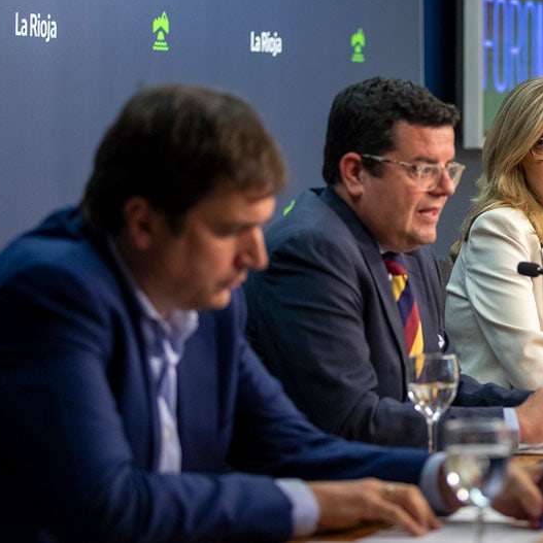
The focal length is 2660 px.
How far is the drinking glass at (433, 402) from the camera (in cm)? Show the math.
Edge pixels: (436, 352), (429, 452)
Physical size ≈ 15.4 cm
Apparent size = √((436 - 429)² + (452 - 352)²) = 100 px
Distance from the camera = focal length · physical size / apparent size = 2660 · 15.4 / 100 = 409.6 cm
